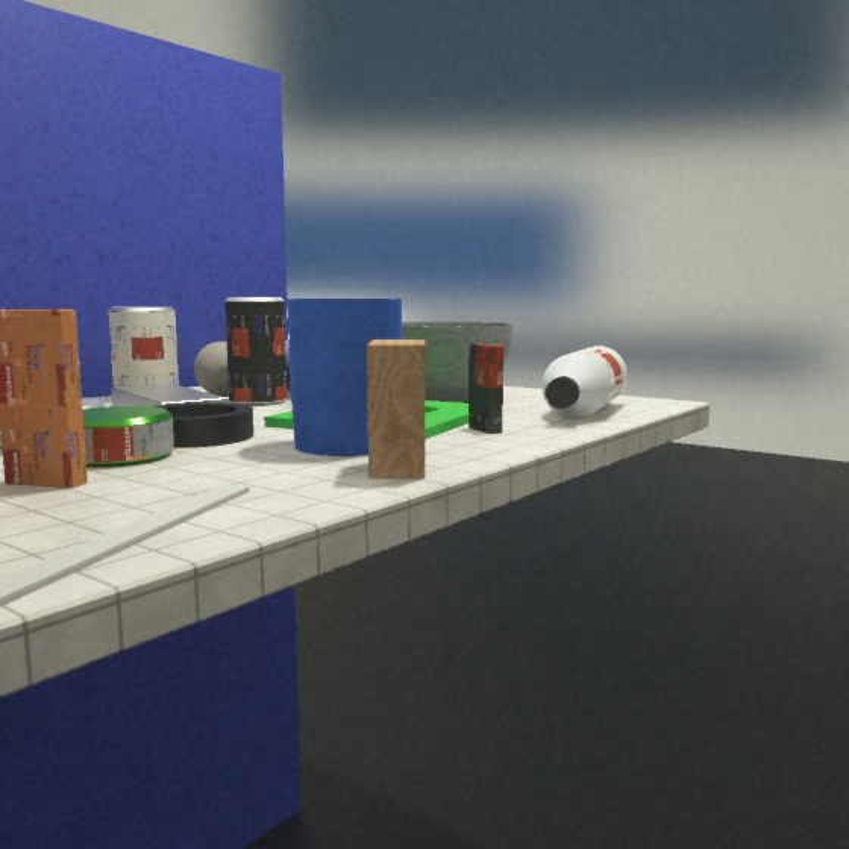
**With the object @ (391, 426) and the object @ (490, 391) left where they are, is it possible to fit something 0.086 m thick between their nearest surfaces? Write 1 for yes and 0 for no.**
1

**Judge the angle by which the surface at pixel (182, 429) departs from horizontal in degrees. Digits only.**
90

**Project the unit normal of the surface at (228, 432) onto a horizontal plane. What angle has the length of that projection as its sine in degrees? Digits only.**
90

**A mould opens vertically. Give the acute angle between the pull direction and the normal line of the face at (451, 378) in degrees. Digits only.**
58

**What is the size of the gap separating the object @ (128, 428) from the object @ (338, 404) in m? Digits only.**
0.093

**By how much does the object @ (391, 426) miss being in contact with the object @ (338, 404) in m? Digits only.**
0.024

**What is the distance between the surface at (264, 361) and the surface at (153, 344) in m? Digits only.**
0.136

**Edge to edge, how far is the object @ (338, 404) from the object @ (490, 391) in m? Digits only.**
0.089

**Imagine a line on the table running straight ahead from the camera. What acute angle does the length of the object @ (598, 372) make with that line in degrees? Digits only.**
23

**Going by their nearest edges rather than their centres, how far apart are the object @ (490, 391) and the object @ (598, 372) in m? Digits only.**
0.055

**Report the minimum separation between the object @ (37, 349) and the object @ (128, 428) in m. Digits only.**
0.039

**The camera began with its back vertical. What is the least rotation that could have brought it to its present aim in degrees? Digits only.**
9

